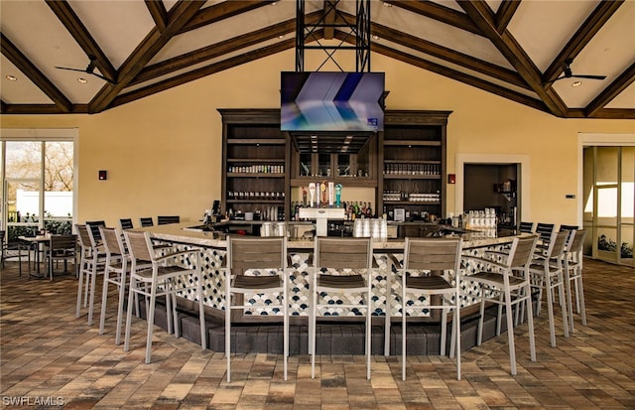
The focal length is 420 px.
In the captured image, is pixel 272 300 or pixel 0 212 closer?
pixel 272 300

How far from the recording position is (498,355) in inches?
138

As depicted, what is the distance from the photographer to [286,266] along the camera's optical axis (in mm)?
3059

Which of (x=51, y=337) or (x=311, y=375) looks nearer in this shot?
(x=311, y=375)

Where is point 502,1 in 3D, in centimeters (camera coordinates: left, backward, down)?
(-237, -532, -260)

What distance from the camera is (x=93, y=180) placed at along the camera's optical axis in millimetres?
8164

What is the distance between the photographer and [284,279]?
3031 millimetres

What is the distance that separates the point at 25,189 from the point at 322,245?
8153mm

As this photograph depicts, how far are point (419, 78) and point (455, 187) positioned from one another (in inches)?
87.8

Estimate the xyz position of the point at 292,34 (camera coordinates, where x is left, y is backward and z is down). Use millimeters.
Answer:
(472, -7773, -3185)

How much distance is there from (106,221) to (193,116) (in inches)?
105

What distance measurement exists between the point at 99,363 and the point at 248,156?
515cm

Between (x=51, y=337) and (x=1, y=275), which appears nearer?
(x=51, y=337)

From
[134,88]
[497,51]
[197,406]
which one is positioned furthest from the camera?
[134,88]

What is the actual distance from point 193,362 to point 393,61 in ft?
22.4

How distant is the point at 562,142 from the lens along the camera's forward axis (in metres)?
8.16

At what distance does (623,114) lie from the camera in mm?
8070

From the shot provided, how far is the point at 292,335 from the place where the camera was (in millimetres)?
3488

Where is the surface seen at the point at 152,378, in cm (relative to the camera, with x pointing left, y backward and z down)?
(120, -302, 126)

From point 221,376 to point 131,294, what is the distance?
3.54ft

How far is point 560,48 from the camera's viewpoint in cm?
615

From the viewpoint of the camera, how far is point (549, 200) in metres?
8.17

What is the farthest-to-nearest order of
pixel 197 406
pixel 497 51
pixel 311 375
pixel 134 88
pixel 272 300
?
pixel 134 88, pixel 497 51, pixel 272 300, pixel 311 375, pixel 197 406
